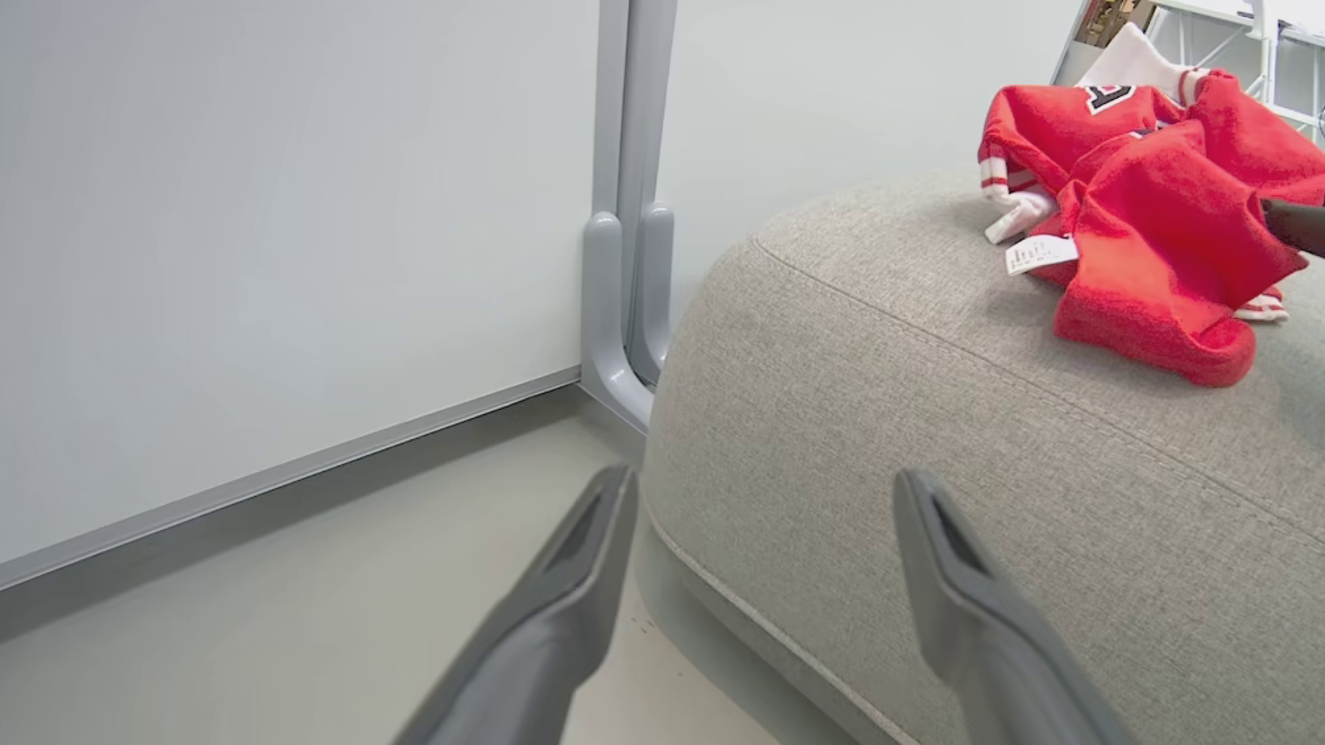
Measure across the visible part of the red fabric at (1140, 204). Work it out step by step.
Real size ~ 15.7 cm
Opposite edges: (979, 148), (1304, 261)
Size in the image = sqrt((1304 - 979)**2 + (261 - 148)**2) = 344 px
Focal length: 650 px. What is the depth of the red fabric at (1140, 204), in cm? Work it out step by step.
Distance from the camera = focal length * real size / size in the image = 650 * 15.7 / 344 = 29.7 cm
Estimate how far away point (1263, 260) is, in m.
0.277
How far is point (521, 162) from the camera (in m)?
0.510
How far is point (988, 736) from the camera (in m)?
0.073
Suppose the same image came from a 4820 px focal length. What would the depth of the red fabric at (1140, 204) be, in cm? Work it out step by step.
Distance from the camera = focal length * real size / size in the image = 4820 * 15.7 / 344 = 220.0 cm
